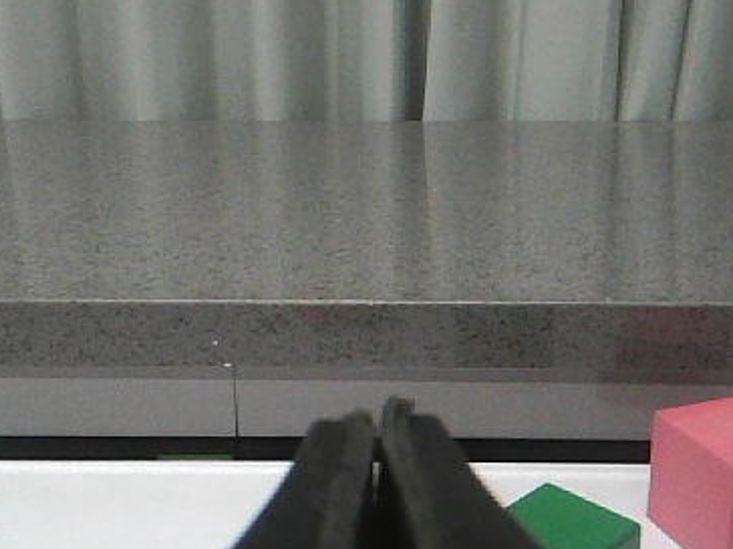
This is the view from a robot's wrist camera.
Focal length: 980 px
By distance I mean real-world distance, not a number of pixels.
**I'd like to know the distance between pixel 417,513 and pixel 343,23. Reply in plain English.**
Approximately 105.5 centimetres.

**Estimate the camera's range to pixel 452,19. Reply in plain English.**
Maybe 107.9 centimetres.

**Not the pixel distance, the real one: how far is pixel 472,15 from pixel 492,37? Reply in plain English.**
Close to 3.9 centimetres.

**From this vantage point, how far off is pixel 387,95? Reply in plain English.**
Looks like 109.8 centimetres.

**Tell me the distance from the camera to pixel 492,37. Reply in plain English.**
About 111.1 centimetres.

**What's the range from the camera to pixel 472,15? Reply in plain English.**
That's 108.9 centimetres.

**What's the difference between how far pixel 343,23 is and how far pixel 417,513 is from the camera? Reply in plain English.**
100.9 centimetres more distance.

